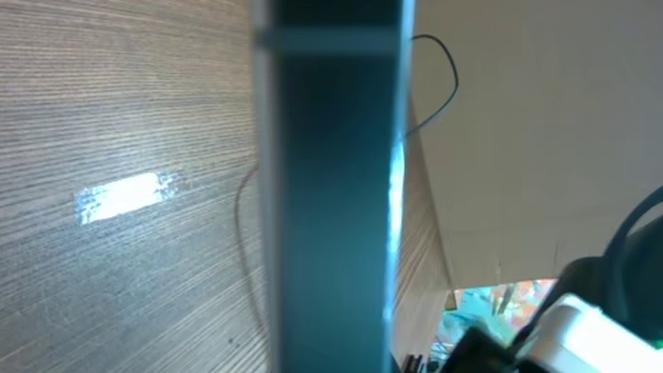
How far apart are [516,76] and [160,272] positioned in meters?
0.785

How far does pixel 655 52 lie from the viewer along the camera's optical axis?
788 millimetres

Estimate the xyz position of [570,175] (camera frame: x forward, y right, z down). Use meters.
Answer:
(0.873, 0.457, -0.022)

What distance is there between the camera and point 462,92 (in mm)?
908

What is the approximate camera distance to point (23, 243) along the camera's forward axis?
209 mm

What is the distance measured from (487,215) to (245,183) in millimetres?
696

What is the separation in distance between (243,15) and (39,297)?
294 mm

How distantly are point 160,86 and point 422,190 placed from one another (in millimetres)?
672

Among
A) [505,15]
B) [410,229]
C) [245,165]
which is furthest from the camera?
[505,15]

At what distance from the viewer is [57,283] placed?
0.723 ft

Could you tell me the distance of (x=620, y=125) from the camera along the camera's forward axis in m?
0.828

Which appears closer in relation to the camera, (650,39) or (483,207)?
(650,39)

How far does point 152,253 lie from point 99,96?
3.71 inches

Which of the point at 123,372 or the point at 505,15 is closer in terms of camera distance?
the point at 123,372

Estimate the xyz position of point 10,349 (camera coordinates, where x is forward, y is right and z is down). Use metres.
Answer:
(0.197, -0.136, 0.069)

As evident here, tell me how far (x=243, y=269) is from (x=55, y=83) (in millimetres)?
180

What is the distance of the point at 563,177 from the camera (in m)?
0.879

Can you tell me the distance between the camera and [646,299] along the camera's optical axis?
0.663 feet

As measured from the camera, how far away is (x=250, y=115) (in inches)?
15.68

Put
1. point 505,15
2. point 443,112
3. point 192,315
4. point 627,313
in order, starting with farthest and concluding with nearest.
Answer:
1. point 443,112
2. point 505,15
3. point 192,315
4. point 627,313

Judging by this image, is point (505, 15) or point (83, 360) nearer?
point (83, 360)

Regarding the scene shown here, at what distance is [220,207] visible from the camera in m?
0.341

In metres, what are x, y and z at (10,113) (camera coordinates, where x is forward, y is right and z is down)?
(0.214, -0.148, -0.034)
